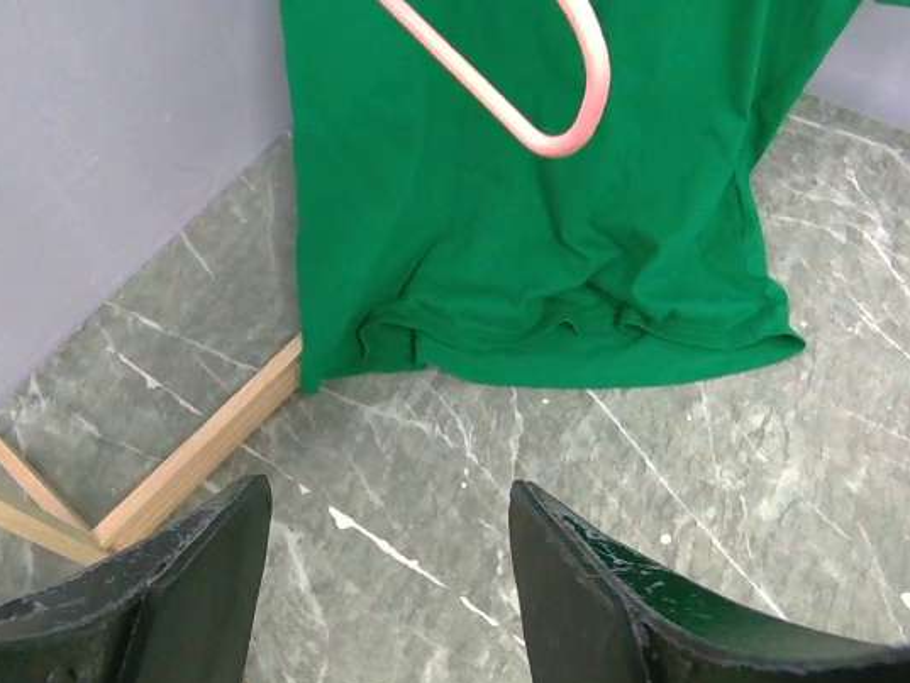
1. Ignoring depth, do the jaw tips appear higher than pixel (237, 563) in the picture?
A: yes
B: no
A
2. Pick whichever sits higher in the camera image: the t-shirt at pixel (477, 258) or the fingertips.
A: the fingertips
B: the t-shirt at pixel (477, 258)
B
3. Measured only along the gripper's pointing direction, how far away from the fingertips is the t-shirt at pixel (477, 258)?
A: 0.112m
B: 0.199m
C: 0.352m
C
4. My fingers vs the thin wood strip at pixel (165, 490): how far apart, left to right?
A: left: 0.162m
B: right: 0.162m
A
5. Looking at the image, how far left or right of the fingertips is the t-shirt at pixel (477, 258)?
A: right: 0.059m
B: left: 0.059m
A
